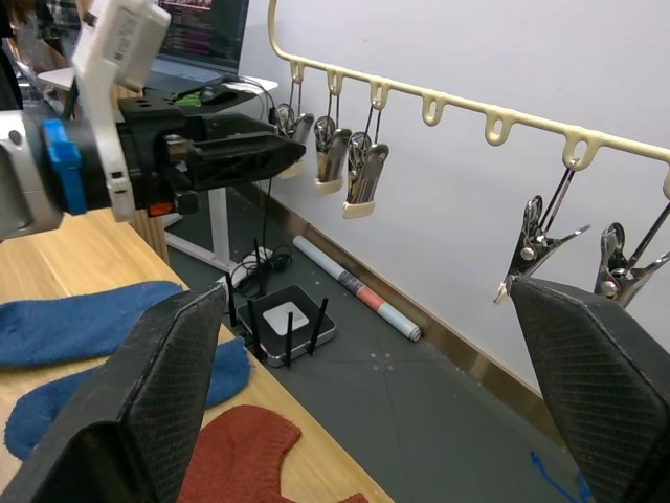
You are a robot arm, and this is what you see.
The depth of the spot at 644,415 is 2.4 inches.
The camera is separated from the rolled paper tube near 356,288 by 50.6 inches.
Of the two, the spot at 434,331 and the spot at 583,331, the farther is the spot at 434,331.
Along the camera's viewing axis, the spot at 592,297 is 3.2 inches out.
